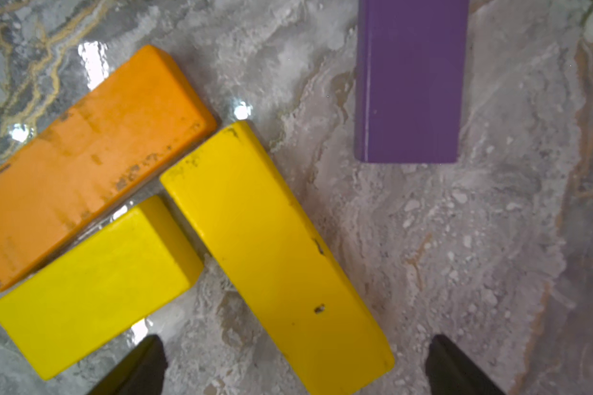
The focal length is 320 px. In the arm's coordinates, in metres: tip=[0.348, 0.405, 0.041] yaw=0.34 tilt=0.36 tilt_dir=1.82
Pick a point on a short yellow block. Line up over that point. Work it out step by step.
Short yellow block: at (95, 286)
Going straight down, the gripper lands at: (292, 334)
Offset right in the image ≈ -0.063 m
Offset up in the image ≈ 0.015 m
Image right, in the arm's axes = (cos(yaw), sin(yaw)) = (cos(0.34), sin(0.34)) = (0.943, 0.333)
Image up, in the arm's axes = (-sin(yaw), cos(yaw)) = (-0.333, 0.943)
Move = offset right × image right + offset up × image up = -0.063 × (0.943, 0.333) + 0.015 × (-0.333, 0.943) = (-0.064, -0.007) m
New position = tip + move = (0.348, 0.405) + (-0.064, -0.007) = (0.284, 0.398) m
Distance to move = √((-0.064)² + (-0.007)²) = 0.064 m
Already lined up (within 0.02 m)? 0.064 ≥ 0.02, so no
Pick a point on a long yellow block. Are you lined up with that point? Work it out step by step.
Long yellow block: at (274, 261)
Going straight down, the gripper lands at: (292, 334)
Offset right in the image ≈ -0.006 m
Offset up in the image ≈ 0.023 m
Image right, in the arm's axes = (cos(yaw), sin(yaw)) = (cos(0.34), sin(0.34)) = (0.943, 0.333)
Image up, in the arm's axes = (-sin(yaw), cos(yaw)) = (-0.333, 0.943)
Move = offset right × image right + offset up × image up = -0.006 × (0.943, 0.333) + 0.023 × (-0.333, 0.943) = (-0.013, 0.020) m
New position = tip + move = (0.348, 0.405) + (-0.013, 0.020) = (0.335, 0.425) m
Distance to move = √((-0.013)² + 0.020²) = 0.024 m
Lined up (within 0.02 m)? 0.024 ≥ 0.02, so no
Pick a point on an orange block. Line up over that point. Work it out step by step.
Orange block: at (75, 168)
Going straight down, the gripper lands at: (292, 334)
Offset right in the image ≈ -0.066 m
Offset up in the image ≈ 0.050 m
Image right, in the arm's axes = (cos(yaw), sin(yaw)) = (cos(0.34), sin(0.34)) = (0.943, 0.333)
Image up, in the arm's axes = (-sin(yaw), cos(yaw)) = (-0.333, 0.943)
Move = offset right × image right + offset up × image up = -0.066 × (0.943, 0.333) + 0.050 × (-0.333, 0.943) = (-0.079, 0.025) m
New position = tip + move = (0.348, 0.405) + (-0.079, 0.025) = (0.269, 0.430) m
Distance to move = √((-0.079)² + 0.025²) = 0.083 m
Already lined up (within 0.02 m)? 0.083 ≥ 0.02, so no
